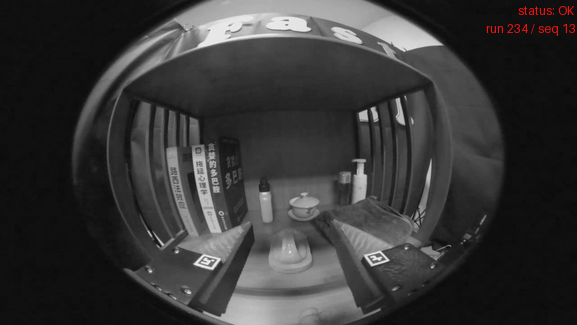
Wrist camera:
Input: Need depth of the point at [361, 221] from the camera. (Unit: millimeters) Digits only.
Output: 254
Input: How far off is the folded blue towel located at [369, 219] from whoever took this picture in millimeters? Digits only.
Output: 257
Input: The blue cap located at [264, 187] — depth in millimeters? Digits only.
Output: 366
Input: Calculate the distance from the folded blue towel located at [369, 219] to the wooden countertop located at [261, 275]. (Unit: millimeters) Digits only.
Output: 240
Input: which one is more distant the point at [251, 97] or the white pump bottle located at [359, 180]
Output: white pump bottle located at [359, 180]
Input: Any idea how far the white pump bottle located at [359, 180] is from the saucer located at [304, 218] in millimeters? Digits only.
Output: 204
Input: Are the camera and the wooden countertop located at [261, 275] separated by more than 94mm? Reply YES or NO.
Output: YES
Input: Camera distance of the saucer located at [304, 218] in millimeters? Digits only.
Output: 372
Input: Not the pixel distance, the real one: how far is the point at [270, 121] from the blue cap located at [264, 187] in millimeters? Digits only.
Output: 235
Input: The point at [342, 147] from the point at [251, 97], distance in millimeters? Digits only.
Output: 338
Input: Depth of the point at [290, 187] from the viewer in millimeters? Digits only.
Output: 472
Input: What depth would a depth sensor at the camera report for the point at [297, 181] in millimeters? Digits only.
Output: 473
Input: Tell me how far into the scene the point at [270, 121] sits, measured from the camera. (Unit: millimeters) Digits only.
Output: 440
